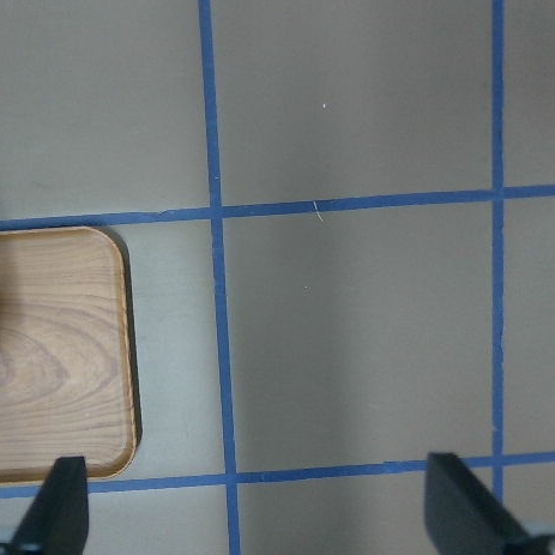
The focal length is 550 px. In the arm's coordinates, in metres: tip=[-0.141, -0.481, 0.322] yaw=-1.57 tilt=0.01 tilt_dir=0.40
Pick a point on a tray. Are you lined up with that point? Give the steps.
Tray: pixel (53, 396)
Where the gripper would land: (226, 300)
Gap right in the picture ≈ -0.153 m
Gap up in the picture ≈ -0.084 m
Picture right, in the arm's axes = (cos(yaw), sin(yaw)) = (cos(-1.57), sin(-1.57)) = (0.001, -1.000)
Picture up, in the arm's axes = (-sin(yaw), cos(yaw)) = (1.000, 0.001)
Move = gap right * picture right + gap up * picture up = -0.153 * (0.001, -1.000) + (-0.084) * (1.000, 0.001) = (-0.084, 0.153) m
Target = tip + move = (-0.141, -0.481) + (-0.084, 0.153) = (-0.225, -0.328) m
Distance to move = sqrt((-0.084)^2 + 0.153^2) = 0.175 m
Lined up (within 0.02 m)? 0.175 >= 0.02, so no
